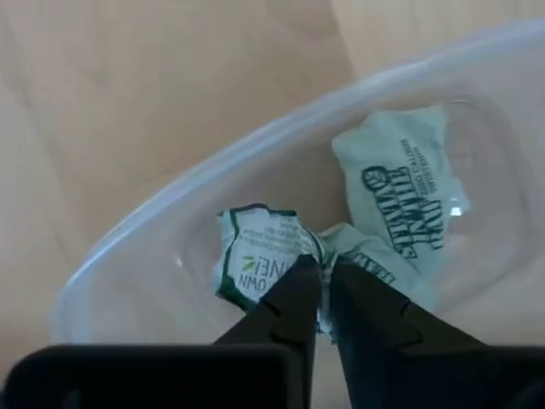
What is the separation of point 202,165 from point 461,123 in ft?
0.269

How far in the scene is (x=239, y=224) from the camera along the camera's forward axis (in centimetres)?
10.7

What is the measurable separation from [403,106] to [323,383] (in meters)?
0.108

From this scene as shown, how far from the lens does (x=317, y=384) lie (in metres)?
0.147

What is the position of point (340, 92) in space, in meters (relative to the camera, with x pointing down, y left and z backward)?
(-0.034, -0.020, -0.110)

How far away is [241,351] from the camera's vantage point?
0.035 metres

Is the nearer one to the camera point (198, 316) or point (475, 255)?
point (475, 255)

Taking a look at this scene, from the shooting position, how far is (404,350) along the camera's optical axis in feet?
0.185

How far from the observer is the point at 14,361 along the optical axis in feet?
0.533

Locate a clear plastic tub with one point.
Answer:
[149,267]

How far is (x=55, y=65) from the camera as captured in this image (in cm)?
11.9

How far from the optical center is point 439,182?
102 millimetres

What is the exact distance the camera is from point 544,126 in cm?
10.6

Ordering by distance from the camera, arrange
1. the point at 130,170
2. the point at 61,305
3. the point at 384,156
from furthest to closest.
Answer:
the point at 61,305
the point at 130,170
the point at 384,156

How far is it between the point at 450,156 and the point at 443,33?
3.5 cm

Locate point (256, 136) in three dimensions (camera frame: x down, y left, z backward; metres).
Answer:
(-0.021, 0.005, -0.118)

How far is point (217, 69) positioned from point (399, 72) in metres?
0.054

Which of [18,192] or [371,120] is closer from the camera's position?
[371,120]
